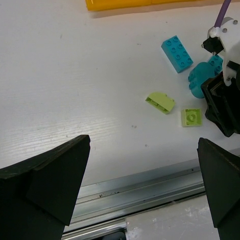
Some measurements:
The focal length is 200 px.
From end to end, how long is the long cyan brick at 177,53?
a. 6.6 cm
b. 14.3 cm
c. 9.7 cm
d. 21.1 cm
a
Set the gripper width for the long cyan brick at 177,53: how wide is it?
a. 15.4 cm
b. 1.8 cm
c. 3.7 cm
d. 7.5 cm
c
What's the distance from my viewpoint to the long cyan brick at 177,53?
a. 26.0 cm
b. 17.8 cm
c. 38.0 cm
c
